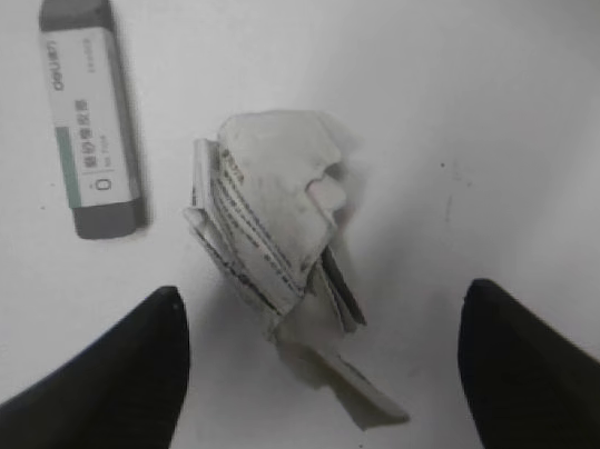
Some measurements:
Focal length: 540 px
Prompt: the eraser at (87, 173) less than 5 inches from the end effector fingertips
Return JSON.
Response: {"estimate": true}

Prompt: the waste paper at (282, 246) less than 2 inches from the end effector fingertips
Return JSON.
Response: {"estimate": true}

